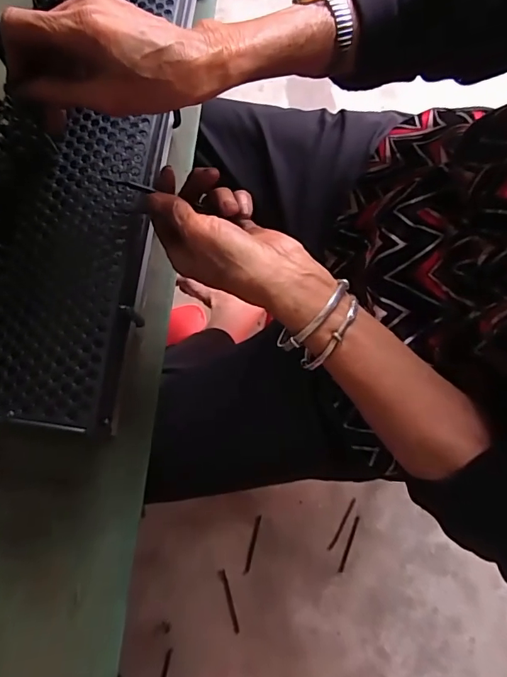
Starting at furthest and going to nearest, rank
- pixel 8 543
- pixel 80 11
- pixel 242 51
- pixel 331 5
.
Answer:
pixel 8 543
pixel 331 5
pixel 242 51
pixel 80 11

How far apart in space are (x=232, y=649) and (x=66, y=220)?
91.4cm

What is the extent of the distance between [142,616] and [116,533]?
0.625m

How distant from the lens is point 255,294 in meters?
0.288

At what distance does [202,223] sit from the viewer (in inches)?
11.63

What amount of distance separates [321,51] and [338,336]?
0.208 m

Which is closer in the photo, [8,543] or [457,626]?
[8,543]

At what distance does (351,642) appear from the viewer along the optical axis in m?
1.013

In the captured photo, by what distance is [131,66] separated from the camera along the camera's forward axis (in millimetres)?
223

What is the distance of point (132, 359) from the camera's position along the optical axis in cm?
41.1

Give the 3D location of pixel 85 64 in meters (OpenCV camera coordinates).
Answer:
(-0.099, -0.162, 0.223)

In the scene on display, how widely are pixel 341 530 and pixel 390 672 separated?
0.768ft

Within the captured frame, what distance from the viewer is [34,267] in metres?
0.337

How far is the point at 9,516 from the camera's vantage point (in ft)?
1.307

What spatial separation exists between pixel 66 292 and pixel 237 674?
90.1 cm

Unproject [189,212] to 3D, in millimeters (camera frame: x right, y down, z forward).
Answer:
(-48, -95, 307)

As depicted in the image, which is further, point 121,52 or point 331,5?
point 331,5

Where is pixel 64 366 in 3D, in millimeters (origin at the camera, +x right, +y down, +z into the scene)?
(-145, 15, 336)

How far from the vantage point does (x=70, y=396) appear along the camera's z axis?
33.5 cm

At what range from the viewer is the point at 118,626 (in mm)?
422

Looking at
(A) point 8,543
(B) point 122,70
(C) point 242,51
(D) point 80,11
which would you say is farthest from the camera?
(A) point 8,543

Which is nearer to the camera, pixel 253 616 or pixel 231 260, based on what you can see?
pixel 231 260

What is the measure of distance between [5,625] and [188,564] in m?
0.624
